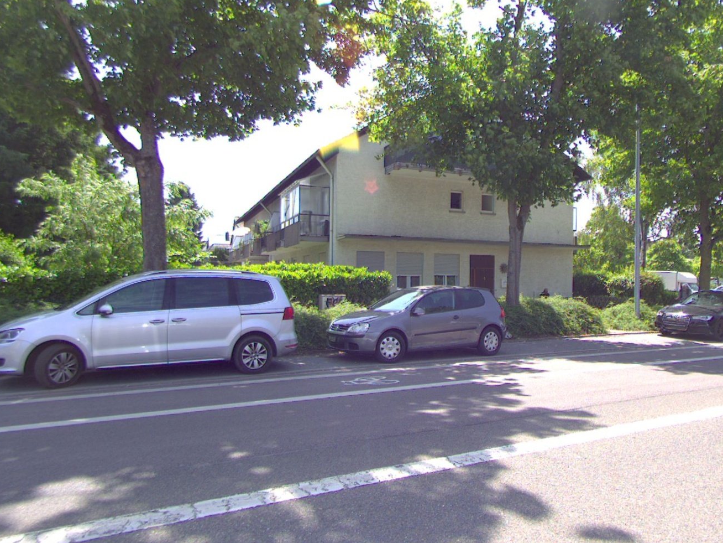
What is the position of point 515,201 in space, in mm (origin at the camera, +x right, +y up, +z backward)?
(4646, 2018, -16181)

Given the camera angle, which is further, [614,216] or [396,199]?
[614,216]

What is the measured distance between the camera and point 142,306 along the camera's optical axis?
8673 mm

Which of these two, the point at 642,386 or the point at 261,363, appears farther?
the point at 261,363

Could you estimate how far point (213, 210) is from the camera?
53.6 feet

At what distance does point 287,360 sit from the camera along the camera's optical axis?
10.1 m

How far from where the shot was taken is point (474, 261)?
24518 mm

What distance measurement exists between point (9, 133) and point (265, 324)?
68.3ft

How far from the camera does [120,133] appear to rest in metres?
11.9

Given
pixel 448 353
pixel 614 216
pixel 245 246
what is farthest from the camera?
pixel 245 246

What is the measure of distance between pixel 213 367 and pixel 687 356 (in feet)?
30.9

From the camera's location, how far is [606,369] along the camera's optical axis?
9.11 meters

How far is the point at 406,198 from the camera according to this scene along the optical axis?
23.4 metres

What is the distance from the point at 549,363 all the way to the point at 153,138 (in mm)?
9349

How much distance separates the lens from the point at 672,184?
2008cm

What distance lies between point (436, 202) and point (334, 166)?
15.8 feet

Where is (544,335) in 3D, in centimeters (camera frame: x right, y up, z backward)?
(518, -173, -1520)

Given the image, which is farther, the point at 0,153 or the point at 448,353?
the point at 0,153

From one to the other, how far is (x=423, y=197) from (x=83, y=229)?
13.3 meters

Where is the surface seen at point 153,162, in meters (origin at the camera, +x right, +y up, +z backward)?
(-4.38, 2.21, -11.72)

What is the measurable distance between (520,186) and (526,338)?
412 cm

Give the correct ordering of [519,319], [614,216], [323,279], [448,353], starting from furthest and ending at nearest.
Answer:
1. [614,216]
2. [323,279]
3. [519,319]
4. [448,353]

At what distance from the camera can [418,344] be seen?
11.1 m
